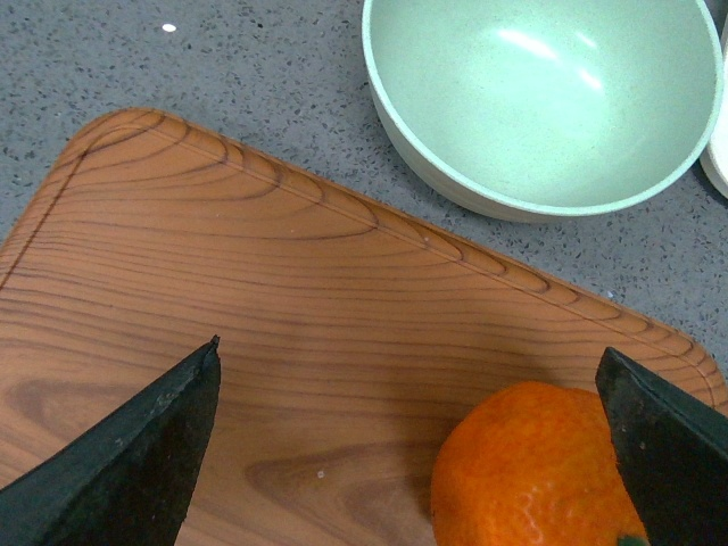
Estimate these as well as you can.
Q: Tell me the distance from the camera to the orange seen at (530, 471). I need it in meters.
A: About 0.116 m from the camera.
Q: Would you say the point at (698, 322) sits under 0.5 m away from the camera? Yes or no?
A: yes
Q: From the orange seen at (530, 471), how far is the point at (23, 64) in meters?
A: Roughly 0.267 m in a straight line.
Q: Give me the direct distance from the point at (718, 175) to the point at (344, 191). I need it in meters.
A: Close to 0.183 m.
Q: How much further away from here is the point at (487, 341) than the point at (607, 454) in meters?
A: Around 0.075 m deeper.
